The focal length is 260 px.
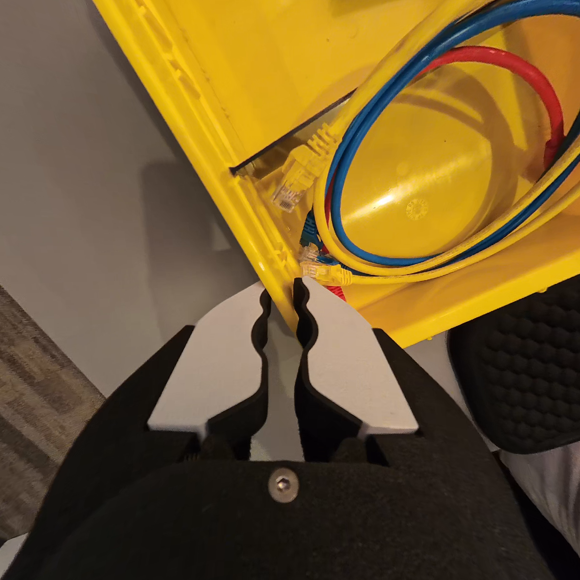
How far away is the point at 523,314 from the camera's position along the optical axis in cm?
21.1

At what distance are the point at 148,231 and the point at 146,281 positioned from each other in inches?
1.67

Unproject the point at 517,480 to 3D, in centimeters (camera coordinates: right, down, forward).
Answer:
(40.3, 34.1, 45.9)

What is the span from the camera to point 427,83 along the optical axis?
0.565ft

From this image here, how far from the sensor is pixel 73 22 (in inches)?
6.74

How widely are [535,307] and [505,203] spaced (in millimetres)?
87

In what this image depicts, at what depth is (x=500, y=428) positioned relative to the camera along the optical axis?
24.6 cm

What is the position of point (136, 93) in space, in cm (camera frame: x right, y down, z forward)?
(-10.4, -13.1, 18.3)

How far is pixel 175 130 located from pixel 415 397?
0.393 ft

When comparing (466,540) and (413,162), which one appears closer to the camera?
(466,540)

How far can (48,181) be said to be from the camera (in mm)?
200

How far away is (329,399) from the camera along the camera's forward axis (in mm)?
68

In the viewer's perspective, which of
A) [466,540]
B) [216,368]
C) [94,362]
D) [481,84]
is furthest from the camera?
[94,362]

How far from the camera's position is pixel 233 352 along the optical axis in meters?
0.082

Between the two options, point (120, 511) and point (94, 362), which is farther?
point (94, 362)

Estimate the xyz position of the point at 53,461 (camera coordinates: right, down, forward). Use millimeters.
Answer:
(-1211, 883, 1295)

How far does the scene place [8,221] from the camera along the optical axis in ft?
0.686

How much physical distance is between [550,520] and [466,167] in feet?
1.887

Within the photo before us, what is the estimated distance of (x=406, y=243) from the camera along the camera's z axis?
0.674 ft

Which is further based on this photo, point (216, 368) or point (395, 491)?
point (216, 368)

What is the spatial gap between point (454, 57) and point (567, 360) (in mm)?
247

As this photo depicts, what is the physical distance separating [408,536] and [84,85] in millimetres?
275

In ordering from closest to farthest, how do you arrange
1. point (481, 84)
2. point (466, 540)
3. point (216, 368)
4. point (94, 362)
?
point (466, 540) < point (216, 368) < point (481, 84) < point (94, 362)
